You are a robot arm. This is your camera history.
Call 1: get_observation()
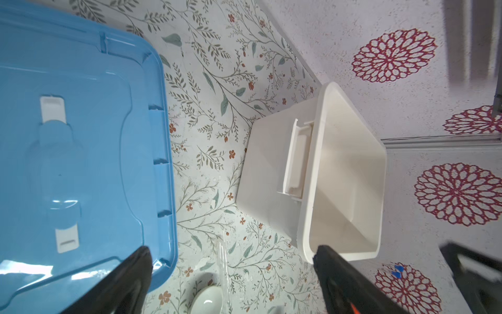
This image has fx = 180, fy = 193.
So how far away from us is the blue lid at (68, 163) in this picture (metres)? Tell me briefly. Roughly 0.205 metres.
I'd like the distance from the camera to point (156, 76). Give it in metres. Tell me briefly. The camera is 0.263 metres from point (156, 76).
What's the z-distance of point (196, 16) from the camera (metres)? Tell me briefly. 0.309 metres, roughly.
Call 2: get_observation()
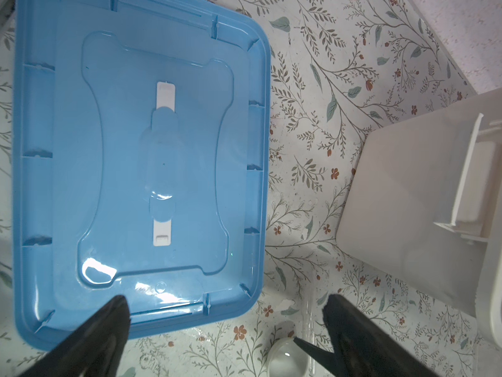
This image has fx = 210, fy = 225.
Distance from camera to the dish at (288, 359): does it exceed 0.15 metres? Yep.
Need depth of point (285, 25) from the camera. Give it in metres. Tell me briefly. 0.288 metres.
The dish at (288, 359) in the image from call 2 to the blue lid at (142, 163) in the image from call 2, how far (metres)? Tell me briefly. 0.317 metres or so.
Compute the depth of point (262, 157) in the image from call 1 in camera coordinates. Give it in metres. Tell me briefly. Close to 0.318 metres.
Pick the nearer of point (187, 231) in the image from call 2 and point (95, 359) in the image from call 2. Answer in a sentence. Point (95, 359) in the image from call 2 is the nearer one.
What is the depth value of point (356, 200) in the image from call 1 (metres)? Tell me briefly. It's roughly 0.442 metres from the lens.
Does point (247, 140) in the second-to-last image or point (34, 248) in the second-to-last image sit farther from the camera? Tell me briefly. That's point (247, 140) in the second-to-last image.
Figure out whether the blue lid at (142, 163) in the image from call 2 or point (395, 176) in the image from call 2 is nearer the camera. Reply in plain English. Going with the blue lid at (142, 163) in the image from call 2.
